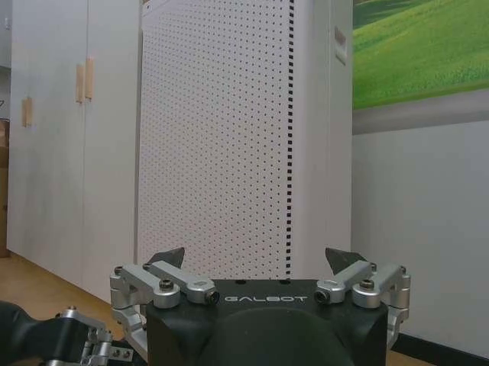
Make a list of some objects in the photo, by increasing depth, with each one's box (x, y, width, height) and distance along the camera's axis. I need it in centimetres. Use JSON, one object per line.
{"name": "white pegboard panel", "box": [138, 0, 155, 278], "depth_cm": 69.8}
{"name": "green landscape picture", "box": [354, 0, 135, 109], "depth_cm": 91.8}
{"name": "white cabinet", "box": [8, 0, 132, 300], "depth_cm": 129.1}

